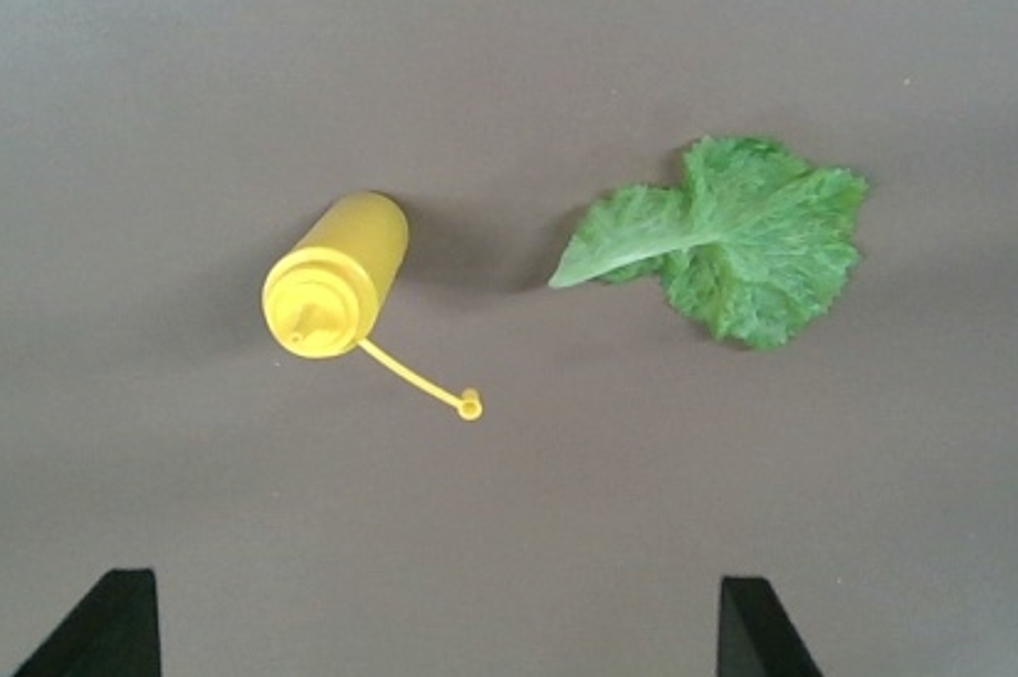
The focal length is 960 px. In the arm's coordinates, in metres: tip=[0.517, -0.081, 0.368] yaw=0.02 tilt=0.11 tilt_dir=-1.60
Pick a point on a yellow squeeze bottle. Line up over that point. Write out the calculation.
Yellow squeeze bottle: pixel (329, 275)
Spot straight below the gripper: (486, 208)
Gap right in the picture: about -0.060 m
Gap up in the picture: about 0.000 m
Picture right, in the arm's axes = (cos(yaw), sin(yaw)) = (cos(0.02), sin(0.02)) = (1.000, 0.020)
Picture up, in the arm's axes = (-sin(yaw), cos(yaw)) = (-0.020, 1.000)
Move = gap right * picture right + gap up * picture up = -0.060 * (1.000, 0.020) + 0.000 * (-0.020, 1.000) = (-0.060, -0.001) m
New position = tip + move = (0.517, -0.081) + (-0.060, -0.001) = (0.457, -0.082) m
Length of the move = sqrt((-0.060)^2 + (-0.001)^2) = 0.060 m
Lined up before the move (within 0.02 m)? 0.060 >= 0.02, so no
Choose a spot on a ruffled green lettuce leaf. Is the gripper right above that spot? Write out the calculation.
Ruffled green lettuce leaf: pixel (740, 233)
Spot straight below the gripper: (486, 208)
Gap right in the picture: about 0.135 m
Gap up in the picture: about -0.012 m
Picture right, in the arm's axes = (cos(yaw), sin(yaw)) = (cos(0.02), sin(0.02)) = (1.000, 0.020)
Picture up, in the arm's axes = (-sin(yaw), cos(yaw)) = (-0.020, 1.000)
Move = gap right * picture right + gap up * picture up = 0.135 * (1.000, 0.020) + (-0.012) * (-0.020, 1.000) = (0.135, -0.009) m
New position = tip + move = (0.517, -0.081) + (0.135, -0.009) = (0.652, -0.090) m
Length of the move = sqrt(0.135^2 + (-0.009)^2) = 0.135 m
Lined up (within 0.02 m)? 0.135 >= 0.02, so no
